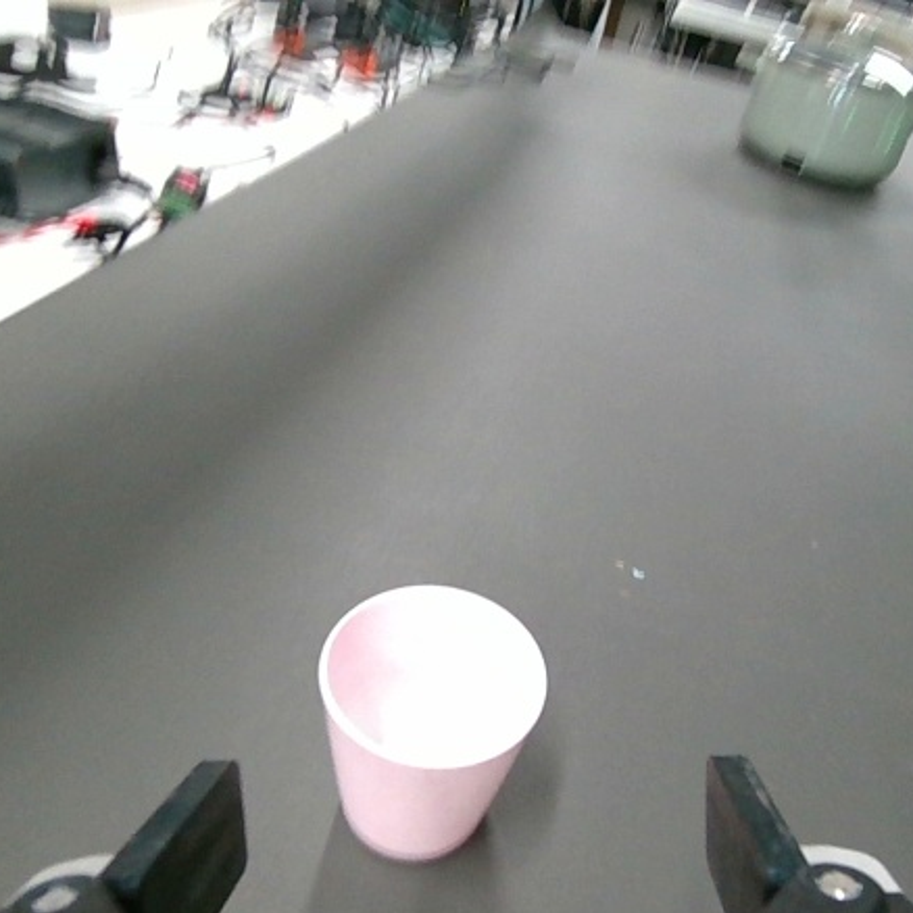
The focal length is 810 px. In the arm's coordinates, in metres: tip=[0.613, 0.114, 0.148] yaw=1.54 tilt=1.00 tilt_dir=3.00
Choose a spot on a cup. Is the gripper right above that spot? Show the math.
Cup: pixel (432, 676)
Spot straight below the gripper: below the picture
Offset right in the picture ≈ -0.011 m
Offset up in the picture ≈ 0.116 m
Picture right, in the arm's axes = (cos(yaw), sin(yaw)) = (cos(1.54), sin(1.54)) = (0.031, 1.000)
Picture up, in the arm's axes = (-sin(yaw), cos(yaw)) = (-1.000, 0.031)
Move = offset right × picture right + offset up × picture up = -0.011 × (0.031, 1.000) + 0.116 × (-1.000, 0.031) = (-0.116, -0.007) m
Goal = tip + move = (0.613, 0.114) + (-0.116, -0.007) = (0.497, 0.107) m
Distance to move = √((-0.116)² + (-0.007)²) = 0.116 m
Lined up (within 0.02 m)? 0.116 ≥ 0.02, so no
